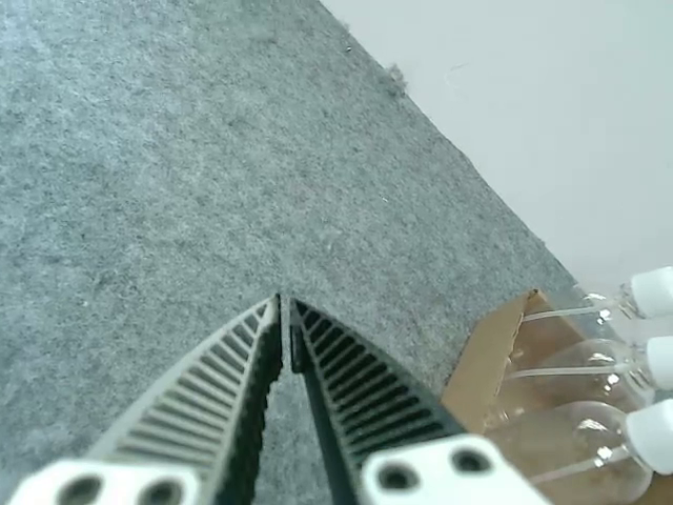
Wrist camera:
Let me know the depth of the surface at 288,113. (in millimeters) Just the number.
301
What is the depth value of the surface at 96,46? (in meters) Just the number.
0.259
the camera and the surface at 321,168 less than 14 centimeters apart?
No
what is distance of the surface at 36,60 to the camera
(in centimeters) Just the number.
23.6
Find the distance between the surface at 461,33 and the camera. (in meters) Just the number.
0.407
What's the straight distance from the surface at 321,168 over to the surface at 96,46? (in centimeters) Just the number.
13.9
